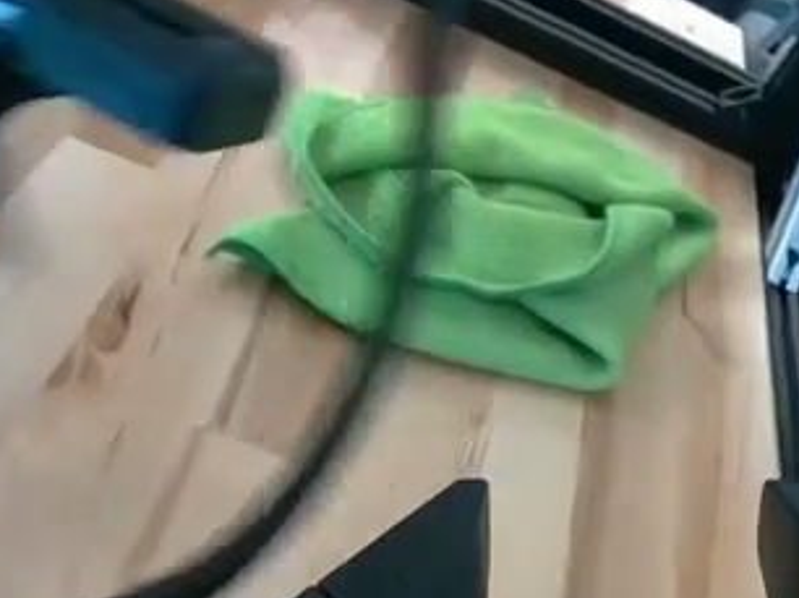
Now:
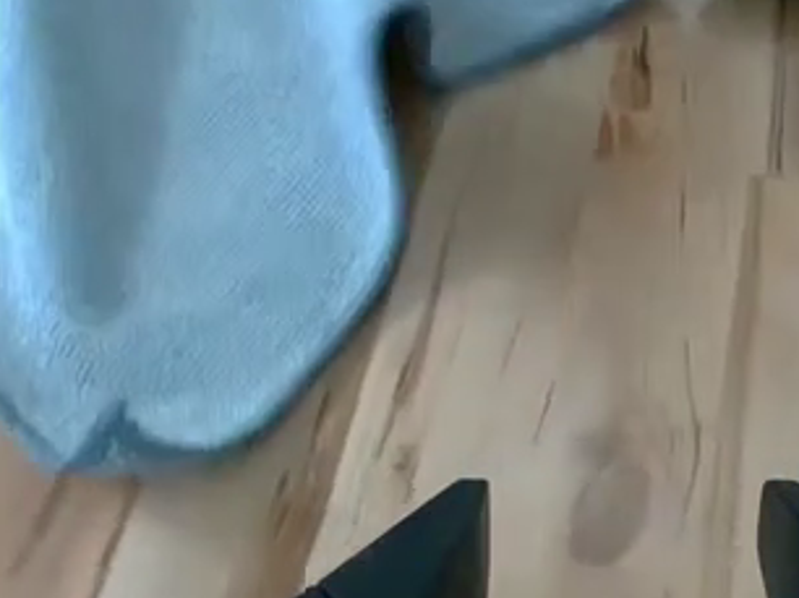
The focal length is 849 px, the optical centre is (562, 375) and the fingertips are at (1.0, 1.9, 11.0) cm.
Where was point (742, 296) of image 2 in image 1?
[145, 537]
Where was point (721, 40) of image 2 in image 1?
[207, 307]
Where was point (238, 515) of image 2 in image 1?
out of view
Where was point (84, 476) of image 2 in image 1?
out of view
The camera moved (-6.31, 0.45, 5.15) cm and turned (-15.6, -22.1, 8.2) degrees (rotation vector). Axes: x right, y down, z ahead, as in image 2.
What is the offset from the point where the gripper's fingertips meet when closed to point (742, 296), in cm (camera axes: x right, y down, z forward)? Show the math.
Match in image 1: (145, 537)
Lens distortion: small
Without the rotation = (145, 537) rotated by (15.6, 22.1, -8.2) degrees = (514, 327)
Shift in x = 514 - 742 = -228 px
Pixels from centre = 514 - 562 = -48 px
Depth = (focal length · move right - pixels from centre · move ahead) / shift = (849 · (-6.31) - (-48) · 5.15) / (-228) = (-5357.19 - (-247.2)) / (-228) = -5109.99 / (-228) = 22.4 cm
Right of the camera = (x - centre x) · depth / focal length = (742 - 562) · 22.4 / 849 = 4.7 cm
Down from the camera = (y - centre y) · depth / focal length = (296 - 375) · 22.4 / 849 = -2.1 cm
Offset = (right, down, depth) - fingertips = (4.7, -2.1, 22.4) - (1.0, 1.9, 11.0) = (3.7, -4.0, 11.4) cm
Would the fingertips close on that exact spot? no
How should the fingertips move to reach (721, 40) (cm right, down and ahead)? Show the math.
Match in image 1: (207, 307)
Lens distortion: small
Without the rotation = (207, 307) rotated by (15.6, 22.1, -8.2) degrees = (523, 105)
Shift in x = 523 - 721 = -198 px
Pixels from centre = 523 - 562 = -39 px
Depth = (focal length · move right - pixels from centre · move ahead) / shift = (849 · (-6.31) - (-39) · 5.15) / (-198) = (-5357.19 - (-200.85)) / (-198) = -5156.34 / (-198) = 26.0 cm
Right of the camera = (x - centre x) · depth / focal length = (721 - 562) · 26.0 / 849 = 4.9 cm
Down from the camera = (y - centre y) · depth / focal length = (40 - 375) · 26.0 / 849 = -10.3 cm
Offset = (right, down, depth) - fingertips = (4.9, -10.3, 26.0) - (1.0, 1.9, 11.0) = (3.9, -12.2, 15.0) cm
Would the fingertips close on that exact spot? no
